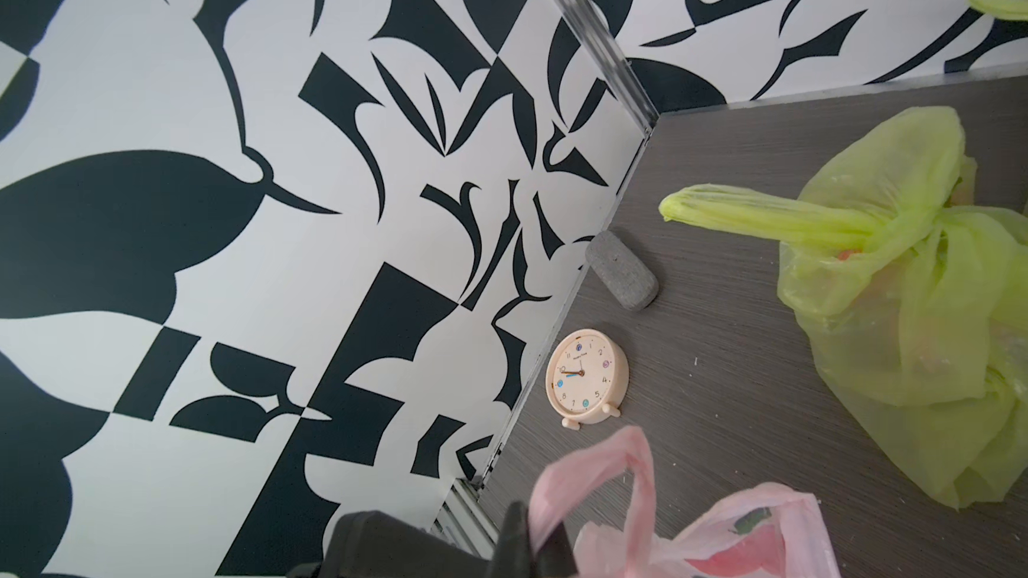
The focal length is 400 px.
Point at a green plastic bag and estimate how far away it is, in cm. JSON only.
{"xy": [970, 348], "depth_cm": 23.0}
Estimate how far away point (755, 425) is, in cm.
42.9
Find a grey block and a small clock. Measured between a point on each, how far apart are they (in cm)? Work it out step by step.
Grey block: pixel (632, 282), depth ≈ 58.0 cm
Small clock: pixel (588, 373), depth ≈ 56.8 cm
Difference in the image plane ≈ 13.8 cm
Depth difference = 58.0 - 56.8 = 1.2 cm
Total distance = sqrt(difference in the image plane^2 + depth difference^2) = sqrt(13.8^2 + 1.2^2) = 13.9 cm
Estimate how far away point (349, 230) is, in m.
0.512
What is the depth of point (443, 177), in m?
0.576
